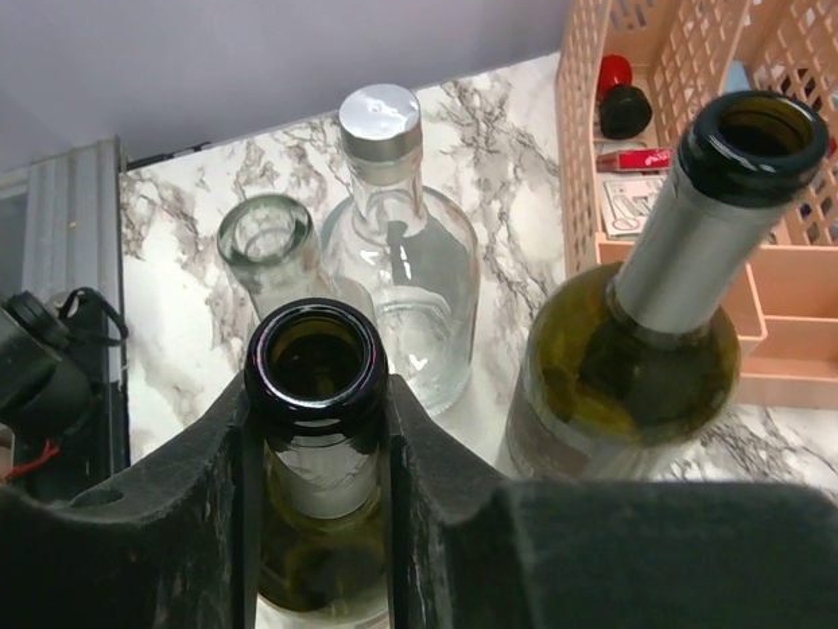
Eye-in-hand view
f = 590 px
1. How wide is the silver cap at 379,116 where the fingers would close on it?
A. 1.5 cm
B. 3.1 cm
B. 3.1 cm
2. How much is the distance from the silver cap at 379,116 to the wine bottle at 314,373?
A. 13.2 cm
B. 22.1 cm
A. 13.2 cm
